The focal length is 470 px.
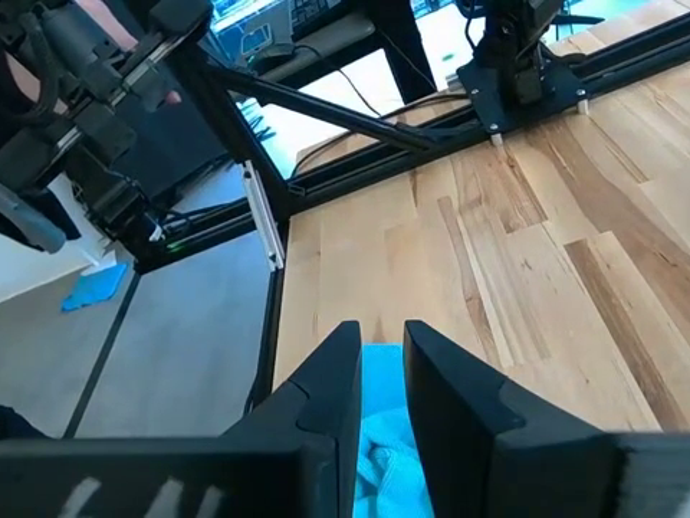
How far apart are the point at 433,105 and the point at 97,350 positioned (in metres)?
2.25

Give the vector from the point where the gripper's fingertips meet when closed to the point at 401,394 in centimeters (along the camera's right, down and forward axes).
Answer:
(3.9, 9.8, 29.1)

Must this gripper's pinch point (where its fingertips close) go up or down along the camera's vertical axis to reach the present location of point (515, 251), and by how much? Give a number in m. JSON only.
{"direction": "up", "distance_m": 0.027}

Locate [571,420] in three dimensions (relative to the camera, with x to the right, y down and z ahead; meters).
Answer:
(0.030, 0.022, 0.063)

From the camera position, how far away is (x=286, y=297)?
1.905 feet

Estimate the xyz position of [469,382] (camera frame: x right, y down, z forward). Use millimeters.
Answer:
(20, 19, 74)

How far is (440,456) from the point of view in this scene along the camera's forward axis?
8.0 cm

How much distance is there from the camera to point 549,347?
38.9 centimetres

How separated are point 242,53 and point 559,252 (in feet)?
3.20

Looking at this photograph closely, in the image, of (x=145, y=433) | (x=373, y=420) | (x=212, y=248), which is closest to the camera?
(x=373, y=420)

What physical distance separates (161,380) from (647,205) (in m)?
1.93

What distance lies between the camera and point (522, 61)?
559mm

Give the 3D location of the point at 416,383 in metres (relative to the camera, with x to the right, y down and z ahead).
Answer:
(0.014, 0.025, 0.093)

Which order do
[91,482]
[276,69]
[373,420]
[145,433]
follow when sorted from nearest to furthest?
[91,482] < [373,420] < [276,69] < [145,433]

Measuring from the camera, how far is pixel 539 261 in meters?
0.45

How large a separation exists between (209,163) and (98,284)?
1.04 meters

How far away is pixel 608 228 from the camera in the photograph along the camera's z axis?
17.55 inches

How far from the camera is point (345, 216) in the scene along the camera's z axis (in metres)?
0.65

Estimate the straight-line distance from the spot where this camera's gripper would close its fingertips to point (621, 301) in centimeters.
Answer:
35.8

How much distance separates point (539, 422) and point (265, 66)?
3.673ft

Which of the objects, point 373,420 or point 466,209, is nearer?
point 373,420

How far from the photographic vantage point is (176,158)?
303.3 cm

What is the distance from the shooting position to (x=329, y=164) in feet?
2.37

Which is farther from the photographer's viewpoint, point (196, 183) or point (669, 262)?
point (196, 183)

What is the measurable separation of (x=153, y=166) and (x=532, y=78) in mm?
2917

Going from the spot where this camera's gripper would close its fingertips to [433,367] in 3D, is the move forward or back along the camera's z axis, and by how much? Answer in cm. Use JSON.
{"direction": "back", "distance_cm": 2.8}

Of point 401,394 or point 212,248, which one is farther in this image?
point 212,248
